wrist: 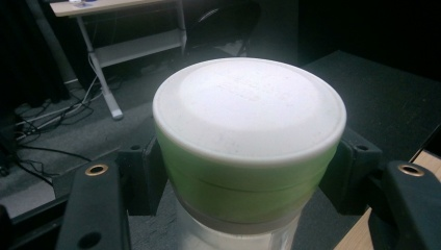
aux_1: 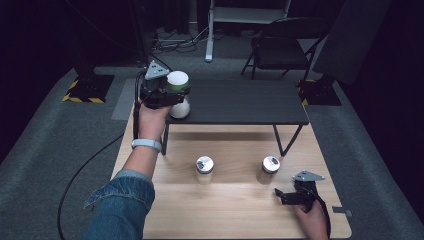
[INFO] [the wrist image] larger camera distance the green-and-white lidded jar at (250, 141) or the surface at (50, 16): surface at (50, 16)
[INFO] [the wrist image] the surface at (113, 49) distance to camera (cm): 213
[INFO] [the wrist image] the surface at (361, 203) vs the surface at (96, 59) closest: surface at (361, 203)
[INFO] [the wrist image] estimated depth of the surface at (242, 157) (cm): 6
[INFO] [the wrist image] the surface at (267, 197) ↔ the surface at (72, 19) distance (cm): 257
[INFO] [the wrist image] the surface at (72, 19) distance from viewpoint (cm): 202
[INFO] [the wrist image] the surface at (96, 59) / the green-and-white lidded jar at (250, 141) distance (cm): 237
